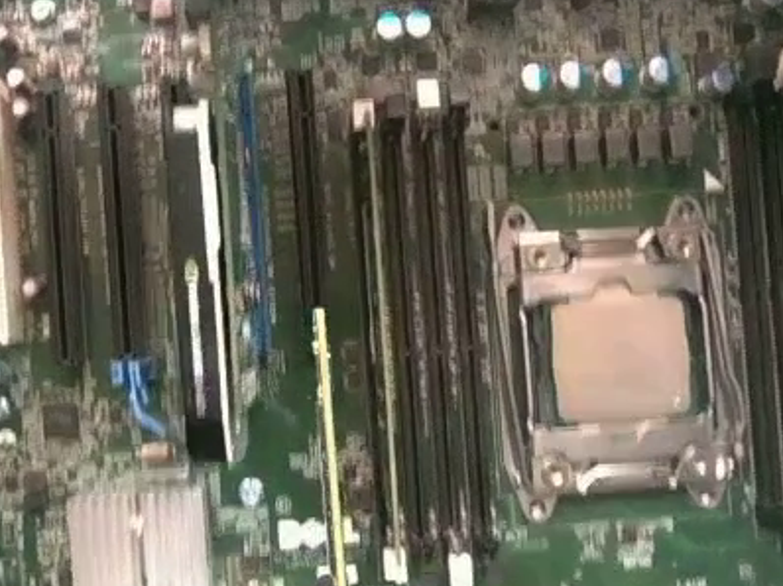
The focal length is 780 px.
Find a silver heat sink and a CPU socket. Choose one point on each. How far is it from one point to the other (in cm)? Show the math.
Silver heat sink: pixel (138, 559), depth ≈ 24.8 cm
CPU socket: pixel (614, 366), depth ≈ 24.9 cm
Difference in the image plane ≈ 16.4 cm
Depth difference = 24.9 − 24.8 = 0.1 cm
Distance = √(difference in the image plane² + depth difference²) = √(16.4² + 0.1²) = 16.4 cm
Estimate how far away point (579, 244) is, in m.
0.252
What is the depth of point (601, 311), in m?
0.250
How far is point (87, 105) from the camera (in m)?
0.260
